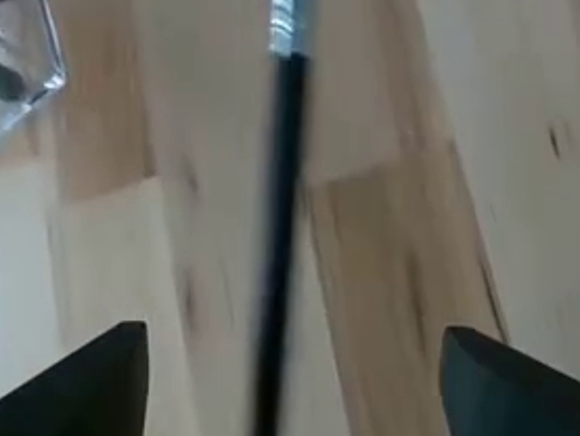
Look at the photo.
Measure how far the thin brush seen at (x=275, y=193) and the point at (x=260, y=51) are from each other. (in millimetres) Best guess: 45mm.
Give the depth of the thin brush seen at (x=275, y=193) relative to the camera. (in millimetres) That's 195mm.
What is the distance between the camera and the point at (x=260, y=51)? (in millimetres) About 206mm.
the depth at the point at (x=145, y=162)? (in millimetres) Maybe 213mm.
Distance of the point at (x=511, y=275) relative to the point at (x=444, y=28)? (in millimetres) I'd say 69mm.
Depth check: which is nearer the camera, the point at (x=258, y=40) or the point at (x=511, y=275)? The point at (x=511, y=275), by the look of it.
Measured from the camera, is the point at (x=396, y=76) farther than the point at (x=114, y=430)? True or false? True
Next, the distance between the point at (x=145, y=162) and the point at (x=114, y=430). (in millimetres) About 139mm.
